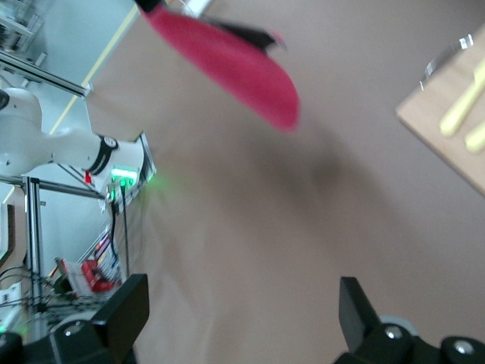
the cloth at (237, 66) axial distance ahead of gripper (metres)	0.289
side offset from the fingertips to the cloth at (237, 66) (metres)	left: 0.028
